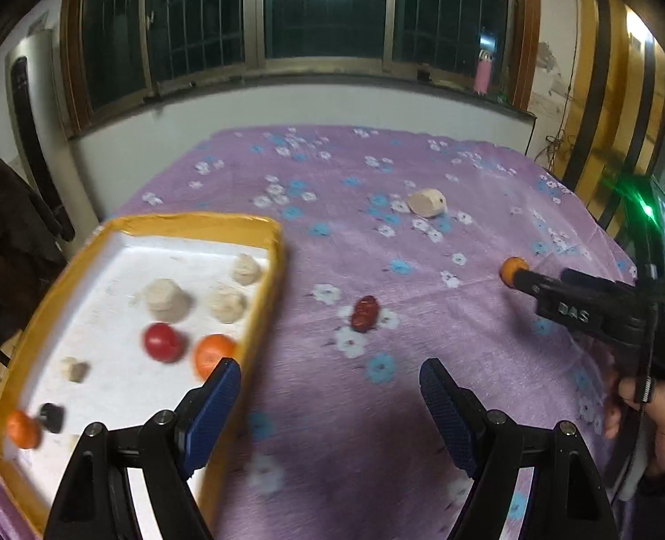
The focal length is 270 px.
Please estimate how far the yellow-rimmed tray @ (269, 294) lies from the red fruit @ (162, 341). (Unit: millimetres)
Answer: 84 mm
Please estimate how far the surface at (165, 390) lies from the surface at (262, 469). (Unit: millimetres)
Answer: 87 mm
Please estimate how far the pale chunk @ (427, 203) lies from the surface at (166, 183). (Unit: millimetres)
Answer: 392 mm
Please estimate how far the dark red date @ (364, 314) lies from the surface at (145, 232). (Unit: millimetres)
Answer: 244 mm
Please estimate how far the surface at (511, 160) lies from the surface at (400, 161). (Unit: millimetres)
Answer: 311 mm
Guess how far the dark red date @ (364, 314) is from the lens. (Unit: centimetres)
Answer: 19.2 cm
